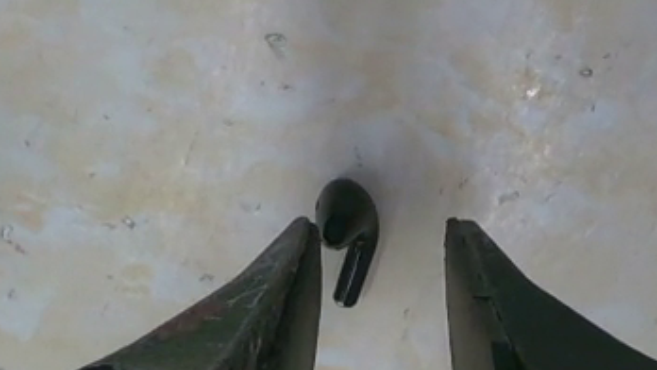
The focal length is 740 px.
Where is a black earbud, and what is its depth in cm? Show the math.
Pixel: (350, 219)
Edge pixels: (339, 180), (362, 283)
Size in the image = √((362 - 339)² + (283 - 180)²) = 106 px
Real size ≈ 2.6 cm
Distance from the camera = focal length × real size / size in the image = 740 × 2.6 / 106 = 18.2 cm
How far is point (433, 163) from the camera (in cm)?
16.9
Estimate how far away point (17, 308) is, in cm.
17.5
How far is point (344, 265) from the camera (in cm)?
17.3
